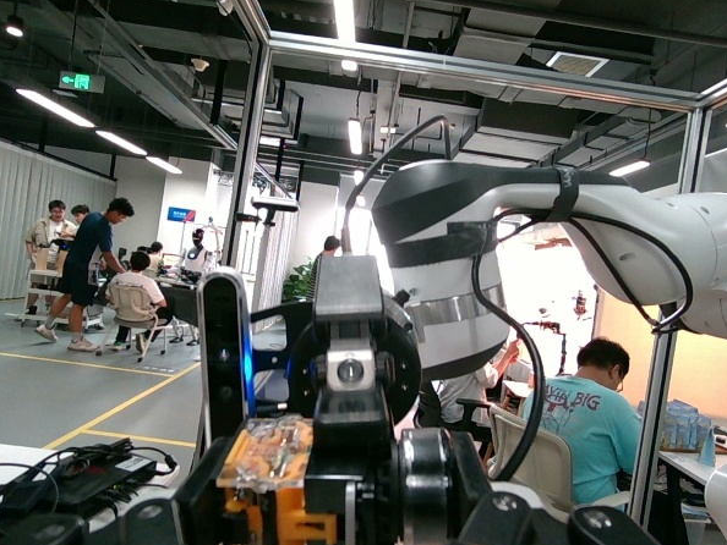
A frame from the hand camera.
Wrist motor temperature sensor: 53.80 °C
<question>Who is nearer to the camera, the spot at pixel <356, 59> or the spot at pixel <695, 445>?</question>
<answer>the spot at pixel <356, 59></answer>
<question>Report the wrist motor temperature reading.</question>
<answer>53.80 °C</answer>
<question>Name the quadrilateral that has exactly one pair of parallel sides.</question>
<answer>It is called a trapezoid, or a trapezium in British English.</answer>
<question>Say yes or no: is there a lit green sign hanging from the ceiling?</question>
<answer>Yes, a lit green sign hangs near the upper left.</answer>
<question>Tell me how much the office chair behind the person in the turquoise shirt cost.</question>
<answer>The photo doesn't show what the chair cost, so I can't tell.</answer>
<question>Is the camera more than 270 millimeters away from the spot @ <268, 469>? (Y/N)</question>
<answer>N</answer>
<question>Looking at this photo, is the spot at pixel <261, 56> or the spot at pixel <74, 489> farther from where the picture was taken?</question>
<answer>the spot at pixel <261, 56></answer>
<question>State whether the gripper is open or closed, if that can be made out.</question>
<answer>Can't tell for sure from this view.</answer>
